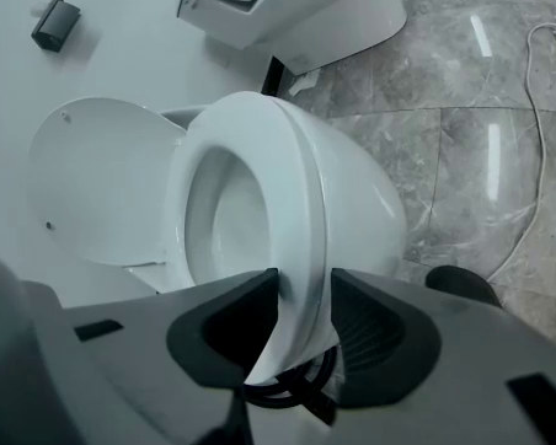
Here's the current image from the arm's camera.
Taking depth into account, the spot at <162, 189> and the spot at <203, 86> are 60 centimeters apart.
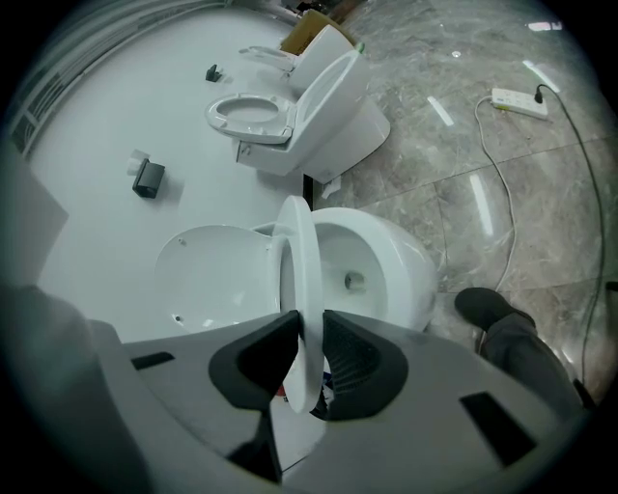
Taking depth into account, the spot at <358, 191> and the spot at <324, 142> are 31 centimeters apart.
